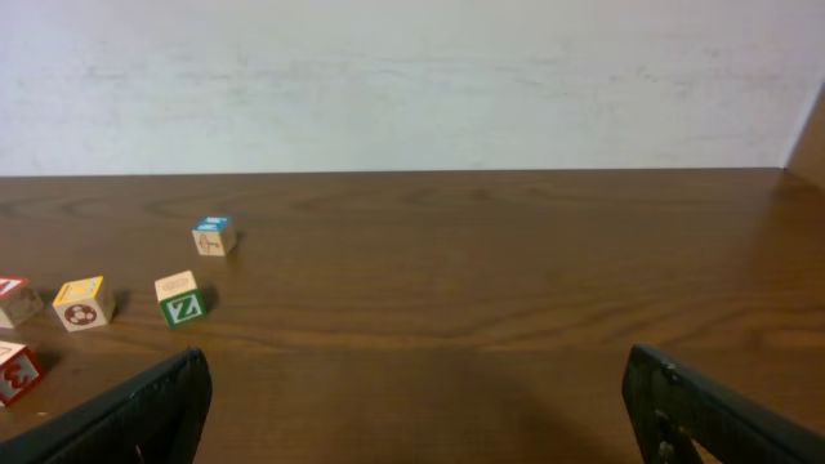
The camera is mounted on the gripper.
left/right distance from the fingertips to the block at (84, 302)
Answer in metres. With respect to the gripper tips, the lateral displacement of the block at (84, 302) is 0.26 m to the left.
How far in front of the tool tip does the block at (84, 302) sit along the approach axis, ignoring sideways offset? Answer in metres. The block at (84, 302) lies ahead of the gripper tips, along the gripper axis, by 0.21 m.
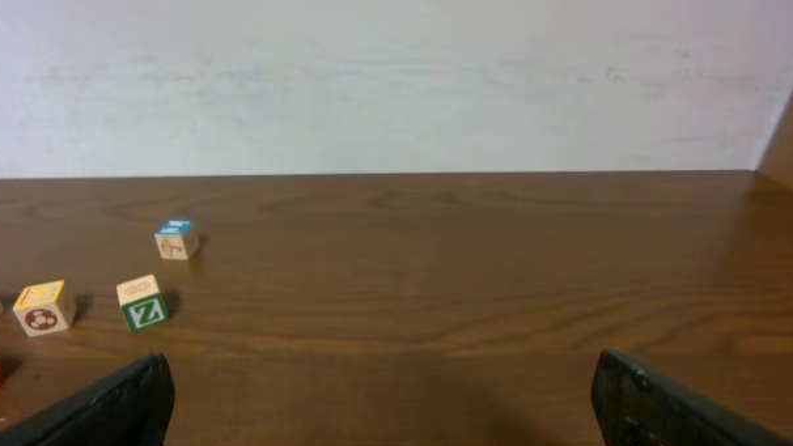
left/right distance from the fingertips to the block at (45, 306)
Answer in metres. With respect to the gripper tips, the lateral displacement of the block at (45, 306) is 0.26 m to the left.
How far in front of the tool tip does the block at (45, 306) sit along the approach axis, ignoring sideways offset? Answer in metres. The block at (45, 306) lies ahead of the gripper tips, along the gripper axis, by 0.21 m.
